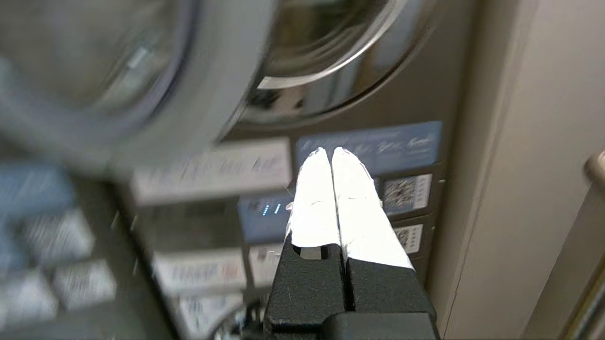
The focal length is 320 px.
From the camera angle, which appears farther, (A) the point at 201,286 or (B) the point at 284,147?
(A) the point at 201,286

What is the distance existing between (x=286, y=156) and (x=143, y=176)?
0.827 ft

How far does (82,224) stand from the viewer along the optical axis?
61.1 centimetres

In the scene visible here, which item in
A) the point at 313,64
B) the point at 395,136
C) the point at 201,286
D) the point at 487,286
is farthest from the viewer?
the point at 487,286

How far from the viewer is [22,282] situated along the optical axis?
0.635 metres

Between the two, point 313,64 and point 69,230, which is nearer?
point 313,64

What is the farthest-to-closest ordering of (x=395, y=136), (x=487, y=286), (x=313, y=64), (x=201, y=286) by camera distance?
(x=487, y=286)
(x=201, y=286)
(x=395, y=136)
(x=313, y=64)

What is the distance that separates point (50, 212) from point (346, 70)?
0.589 m

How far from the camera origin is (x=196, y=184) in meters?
0.574

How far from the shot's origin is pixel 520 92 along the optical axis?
20.44 inches

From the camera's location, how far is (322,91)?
520 mm

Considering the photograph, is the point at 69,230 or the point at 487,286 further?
the point at 487,286

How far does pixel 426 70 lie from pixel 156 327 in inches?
33.75

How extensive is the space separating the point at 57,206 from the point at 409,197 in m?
0.681

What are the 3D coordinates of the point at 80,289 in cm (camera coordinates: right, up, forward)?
(-47.7, -25.9, 67.9)

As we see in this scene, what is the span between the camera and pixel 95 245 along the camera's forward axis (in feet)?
2.097

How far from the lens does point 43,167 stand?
54.2cm

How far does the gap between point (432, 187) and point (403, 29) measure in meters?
0.340

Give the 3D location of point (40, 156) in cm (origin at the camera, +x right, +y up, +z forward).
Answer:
(-43.9, 2.2, 53.2)

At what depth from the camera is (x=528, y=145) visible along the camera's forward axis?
57.9cm

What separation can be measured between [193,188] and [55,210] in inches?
10.27

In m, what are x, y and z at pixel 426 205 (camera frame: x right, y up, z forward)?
(0.273, -0.078, 0.700)

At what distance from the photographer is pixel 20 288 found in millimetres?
640
